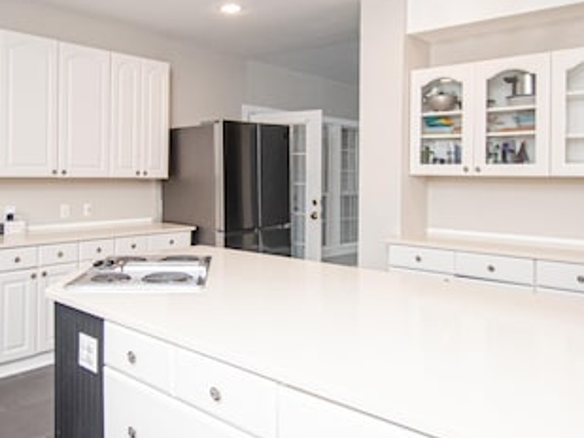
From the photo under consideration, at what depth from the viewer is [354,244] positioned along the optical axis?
6875 mm

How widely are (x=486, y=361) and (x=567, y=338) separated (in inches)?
11.9

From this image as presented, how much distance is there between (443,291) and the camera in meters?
1.90

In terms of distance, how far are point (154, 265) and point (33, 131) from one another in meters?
2.00

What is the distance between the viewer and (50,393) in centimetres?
316

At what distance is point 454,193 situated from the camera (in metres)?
3.91

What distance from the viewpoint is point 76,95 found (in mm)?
3802

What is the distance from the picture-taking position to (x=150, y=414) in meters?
1.59

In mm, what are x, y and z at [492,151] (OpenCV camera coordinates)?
(1290, -450, 3471)

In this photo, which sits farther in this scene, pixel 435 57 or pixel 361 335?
pixel 435 57

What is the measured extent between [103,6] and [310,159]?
7.62ft

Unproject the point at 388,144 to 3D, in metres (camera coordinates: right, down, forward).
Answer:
(0.67, -0.54, 3.74)

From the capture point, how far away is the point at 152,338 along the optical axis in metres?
1.57

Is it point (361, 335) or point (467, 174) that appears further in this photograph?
point (467, 174)

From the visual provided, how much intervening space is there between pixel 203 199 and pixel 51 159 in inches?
49.5

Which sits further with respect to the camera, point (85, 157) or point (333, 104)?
point (333, 104)

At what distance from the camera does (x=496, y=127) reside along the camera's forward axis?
347 cm

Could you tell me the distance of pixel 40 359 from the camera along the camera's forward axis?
3.59 metres

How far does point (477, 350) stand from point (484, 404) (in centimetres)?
30

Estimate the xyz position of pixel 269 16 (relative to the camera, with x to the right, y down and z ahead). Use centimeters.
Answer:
(-19, -164, 408)

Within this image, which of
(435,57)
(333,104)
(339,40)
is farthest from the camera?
(333,104)

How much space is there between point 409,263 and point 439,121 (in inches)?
39.2

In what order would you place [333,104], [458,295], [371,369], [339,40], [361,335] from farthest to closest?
1. [333,104]
2. [339,40]
3. [458,295]
4. [361,335]
5. [371,369]
